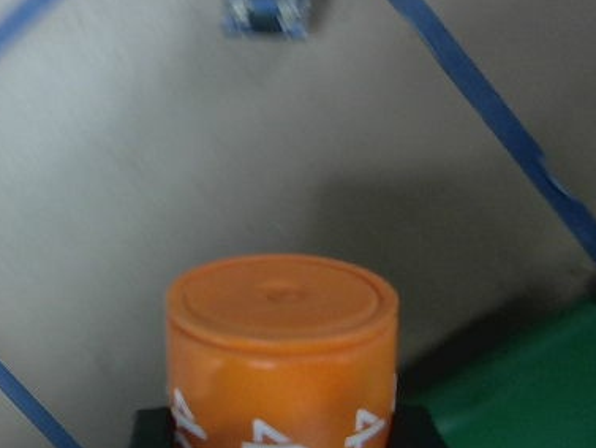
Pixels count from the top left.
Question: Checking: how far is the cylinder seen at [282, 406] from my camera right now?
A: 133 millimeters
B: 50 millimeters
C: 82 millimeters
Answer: A

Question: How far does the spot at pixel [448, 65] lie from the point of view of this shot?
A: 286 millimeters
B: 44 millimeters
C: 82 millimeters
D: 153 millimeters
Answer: A

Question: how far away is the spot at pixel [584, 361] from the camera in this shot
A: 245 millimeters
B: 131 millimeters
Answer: A

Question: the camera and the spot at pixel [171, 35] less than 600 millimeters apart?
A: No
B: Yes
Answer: B

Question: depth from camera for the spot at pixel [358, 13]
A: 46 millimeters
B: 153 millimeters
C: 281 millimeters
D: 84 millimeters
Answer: C

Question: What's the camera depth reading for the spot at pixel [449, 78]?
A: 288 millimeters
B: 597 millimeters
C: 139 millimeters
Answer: A

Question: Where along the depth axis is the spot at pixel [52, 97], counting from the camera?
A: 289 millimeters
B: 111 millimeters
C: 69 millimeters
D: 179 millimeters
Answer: A

